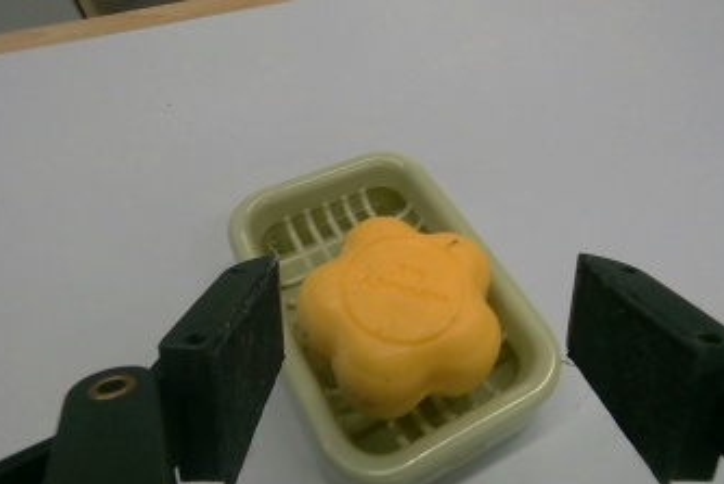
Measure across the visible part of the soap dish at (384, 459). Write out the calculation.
Physical size ≈ 12.3 cm
Opposite edges: (338, 163), (463, 464)
Apparent size = √((463 − 338)² + (464 − 163)²) = 326 px
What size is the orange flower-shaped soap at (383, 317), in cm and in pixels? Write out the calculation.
Physical size ≈ 6.0 cm
Opposite edges: (309, 343), (489, 281)
Apparent size = √((489 − 309)² + (343 − 281)²) = 190 px
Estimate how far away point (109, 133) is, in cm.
25.2
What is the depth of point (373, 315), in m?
0.133
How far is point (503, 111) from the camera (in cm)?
27.0
